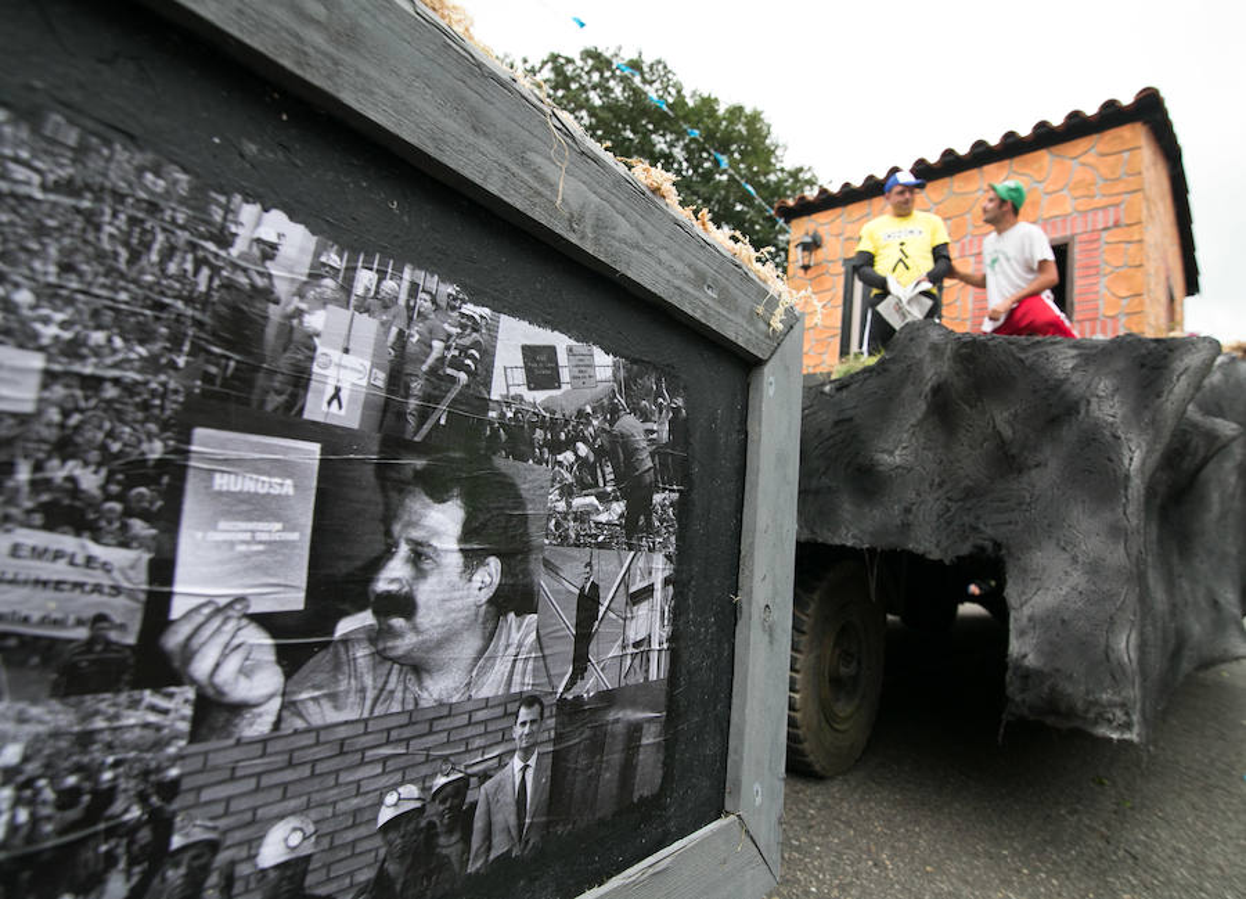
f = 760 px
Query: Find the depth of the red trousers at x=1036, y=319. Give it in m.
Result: 4.53
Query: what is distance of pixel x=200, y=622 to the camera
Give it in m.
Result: 1.52
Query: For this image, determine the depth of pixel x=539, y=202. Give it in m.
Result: 1.98
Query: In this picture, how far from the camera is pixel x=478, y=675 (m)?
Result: 1.88
